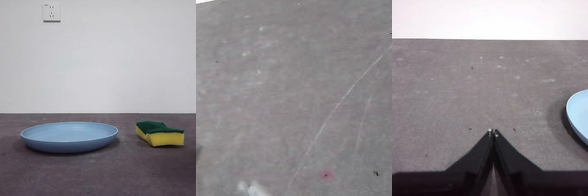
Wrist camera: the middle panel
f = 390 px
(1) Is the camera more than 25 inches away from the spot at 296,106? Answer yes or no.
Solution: No
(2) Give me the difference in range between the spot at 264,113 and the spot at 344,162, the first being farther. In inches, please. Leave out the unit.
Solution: 3.1
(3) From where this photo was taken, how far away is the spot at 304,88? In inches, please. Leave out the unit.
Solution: 16.6
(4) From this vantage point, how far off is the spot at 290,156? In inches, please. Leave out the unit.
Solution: 13.0
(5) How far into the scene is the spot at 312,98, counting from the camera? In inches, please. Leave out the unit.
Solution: 15.8
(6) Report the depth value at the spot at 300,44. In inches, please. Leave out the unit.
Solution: 20.4
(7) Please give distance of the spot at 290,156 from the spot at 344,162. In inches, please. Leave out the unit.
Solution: 1.8
